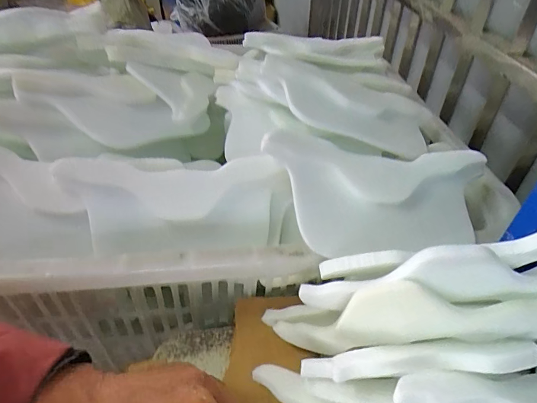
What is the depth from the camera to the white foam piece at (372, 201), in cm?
40.8
